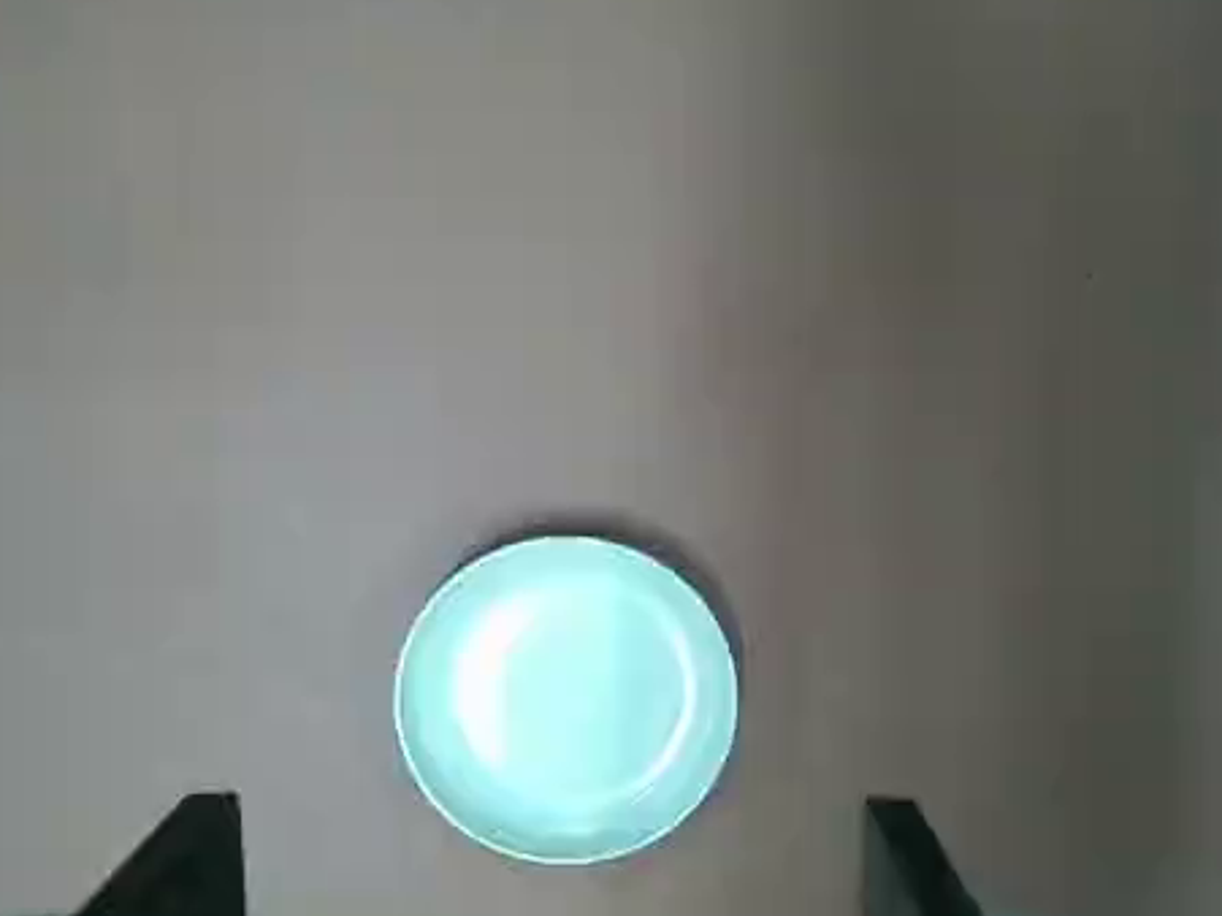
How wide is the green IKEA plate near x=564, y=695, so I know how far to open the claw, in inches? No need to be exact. 8 inches wide.
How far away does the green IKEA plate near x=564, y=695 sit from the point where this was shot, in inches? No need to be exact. It's roughly 25 inches from the lens.
